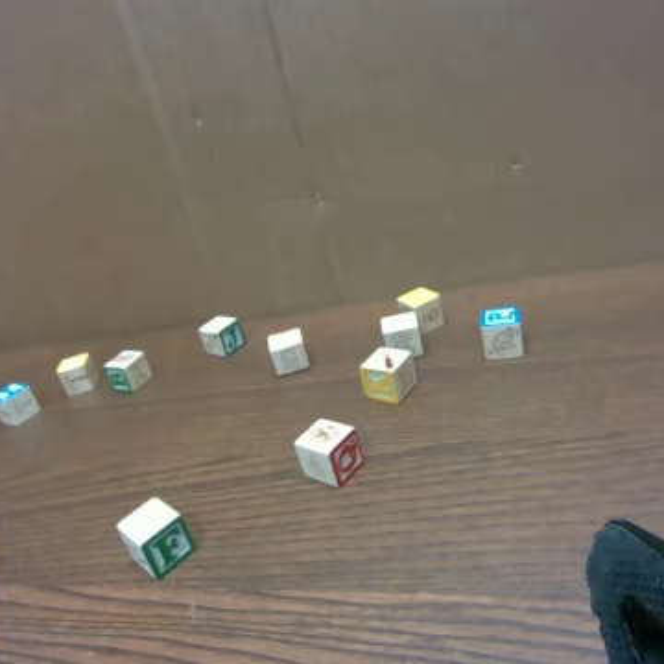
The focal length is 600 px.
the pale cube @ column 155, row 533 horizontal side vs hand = left
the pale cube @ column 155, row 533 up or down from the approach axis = down
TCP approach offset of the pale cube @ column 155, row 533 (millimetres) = 194
